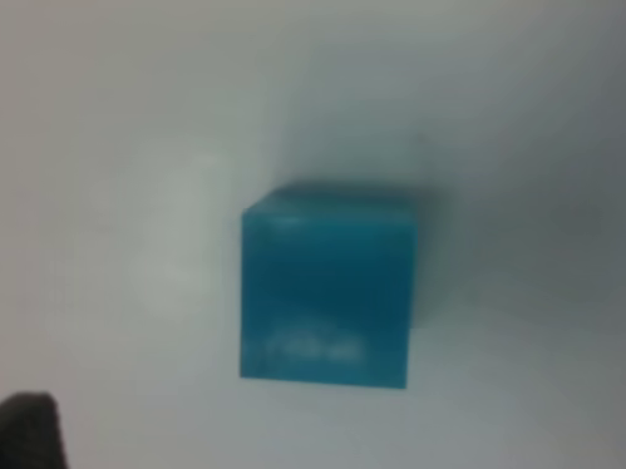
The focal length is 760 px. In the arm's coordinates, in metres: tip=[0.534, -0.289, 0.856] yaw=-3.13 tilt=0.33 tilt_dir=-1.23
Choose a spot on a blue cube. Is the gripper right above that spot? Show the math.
Blue cube: pixel (328, 252)
Spot straight below the gripper: (369, 337)
Error right in the image ≈ -0.010 m
Error up in the image ≈ 0.020 m
Image right, in the arm's axes = (cos(yaw), sin(yaw)) = (cos(-3.13), sin(-3.13)) = (-1.000, -0.012)
Image up, in the arm's axes = (-sin(yaw), cos(yaw)) = (0.012, -1.000)
Move = error right × image right + error up × image up = -0.010 × (-1.000, -0.012) + 0.020 × (0.012, -1.000) = (0.010, -0.020) m
Goal = tip + move = (0.534, -0.289) + (0.010, -0.020) = (0.544, -0.309) m
Length of the move = √(0.010² + (-0.020)²) = 0.022 m
Lined up (within 0.02 m)? 0.022 ≥ 0.02, so no
